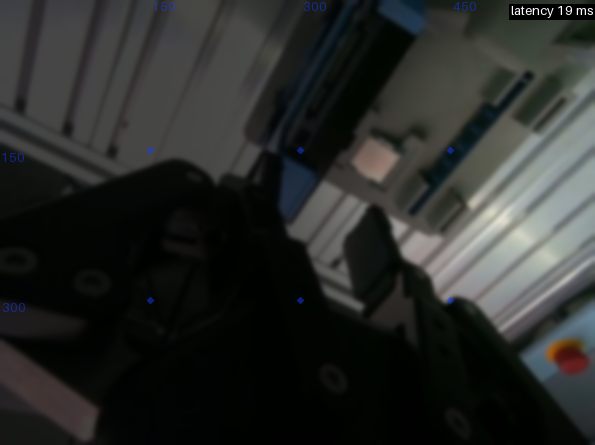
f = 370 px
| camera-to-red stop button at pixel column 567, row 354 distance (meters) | 0.38 |
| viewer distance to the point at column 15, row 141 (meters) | 0.32 |
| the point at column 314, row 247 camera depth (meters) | 0.38 |
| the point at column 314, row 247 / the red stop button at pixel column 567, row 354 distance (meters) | 0.29 |
